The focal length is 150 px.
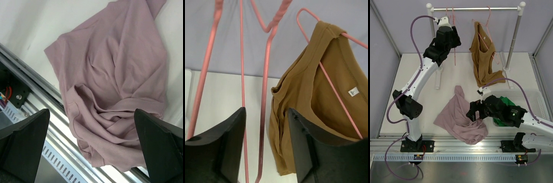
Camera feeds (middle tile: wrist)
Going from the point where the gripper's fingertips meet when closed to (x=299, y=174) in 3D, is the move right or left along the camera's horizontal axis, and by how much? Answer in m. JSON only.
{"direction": "right", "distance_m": 0.023}

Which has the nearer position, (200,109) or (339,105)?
(339,105)

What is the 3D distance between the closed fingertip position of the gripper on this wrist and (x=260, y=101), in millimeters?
417

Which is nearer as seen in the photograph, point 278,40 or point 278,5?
point 278,5

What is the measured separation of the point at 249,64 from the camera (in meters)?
0.525

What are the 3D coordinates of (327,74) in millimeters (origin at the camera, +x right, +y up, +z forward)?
(101, 35, 302)

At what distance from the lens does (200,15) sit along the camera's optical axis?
329 mm

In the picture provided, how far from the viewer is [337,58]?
27.4 centimetres

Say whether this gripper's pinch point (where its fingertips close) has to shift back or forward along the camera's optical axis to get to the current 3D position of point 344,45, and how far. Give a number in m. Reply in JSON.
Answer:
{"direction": "forward", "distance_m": 0.106}

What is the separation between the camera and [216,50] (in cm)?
43.8

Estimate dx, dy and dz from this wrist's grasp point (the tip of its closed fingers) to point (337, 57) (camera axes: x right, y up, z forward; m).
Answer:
(0.118, 0.083, 0.125)

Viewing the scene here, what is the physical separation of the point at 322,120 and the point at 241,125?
0.260 m

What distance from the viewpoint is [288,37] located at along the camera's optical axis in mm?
428

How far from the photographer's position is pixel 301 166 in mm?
92

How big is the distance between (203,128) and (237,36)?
29.9 cm

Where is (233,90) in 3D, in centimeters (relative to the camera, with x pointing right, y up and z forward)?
(-15.8, 0.5, 54.5)

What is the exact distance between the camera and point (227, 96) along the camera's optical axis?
52.3 centimetres

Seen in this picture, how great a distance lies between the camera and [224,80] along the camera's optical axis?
548mm

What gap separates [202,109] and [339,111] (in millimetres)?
408

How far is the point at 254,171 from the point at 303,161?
428 millimetres

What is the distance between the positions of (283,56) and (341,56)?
0.859ft

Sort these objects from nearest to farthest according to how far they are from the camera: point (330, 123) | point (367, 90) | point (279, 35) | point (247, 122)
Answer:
point (367, 90) → point (330, 123) → point (279, 35) → point (247, 122)

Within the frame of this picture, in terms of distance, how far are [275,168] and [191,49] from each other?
0.452 metres

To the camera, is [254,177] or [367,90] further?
[254,177]

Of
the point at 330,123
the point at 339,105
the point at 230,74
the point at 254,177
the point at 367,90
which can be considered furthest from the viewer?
the point at 230,74

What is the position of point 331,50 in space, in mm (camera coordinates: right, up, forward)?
(102, 75, 279)

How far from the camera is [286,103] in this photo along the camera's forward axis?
44.3 centimetres
